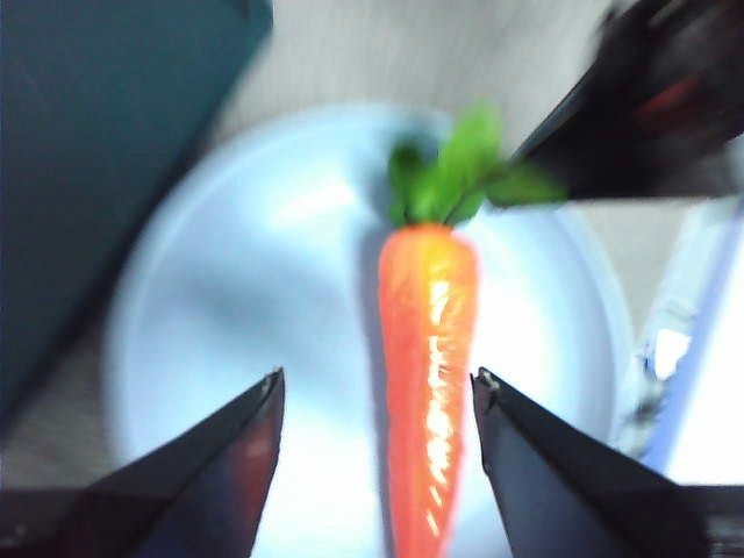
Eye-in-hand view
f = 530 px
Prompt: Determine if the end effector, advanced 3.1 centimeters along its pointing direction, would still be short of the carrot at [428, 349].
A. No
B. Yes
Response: B

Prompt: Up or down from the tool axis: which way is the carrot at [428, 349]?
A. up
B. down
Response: B

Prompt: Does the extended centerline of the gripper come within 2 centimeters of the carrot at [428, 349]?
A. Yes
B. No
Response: B

